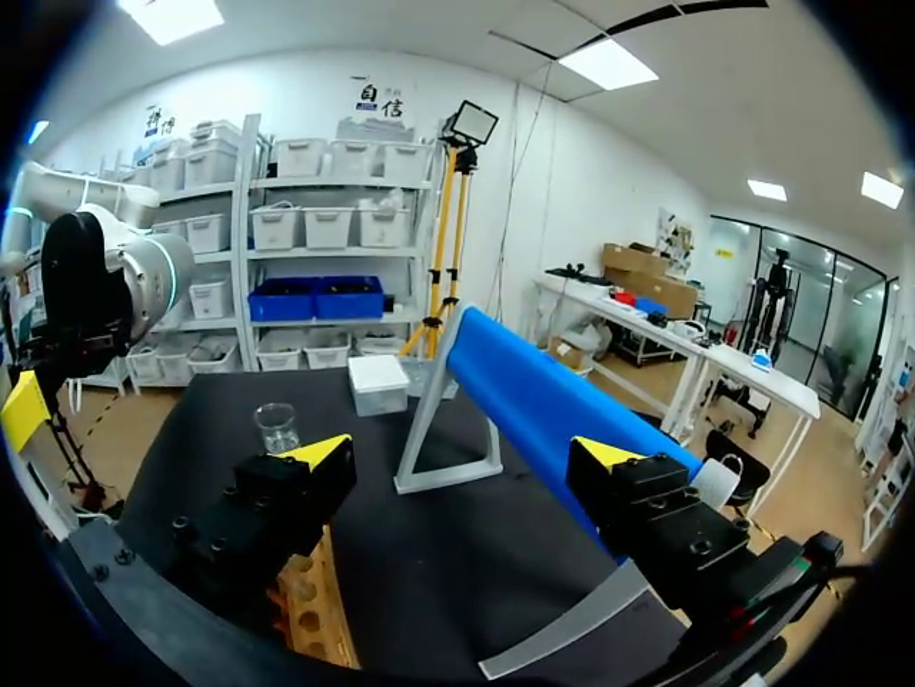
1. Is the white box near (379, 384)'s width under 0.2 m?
yes
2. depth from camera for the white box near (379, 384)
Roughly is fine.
The camera is 53 cm from the white box near (379, 384).
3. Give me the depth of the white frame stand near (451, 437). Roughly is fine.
Roughly 51 cm from the viewpoint.
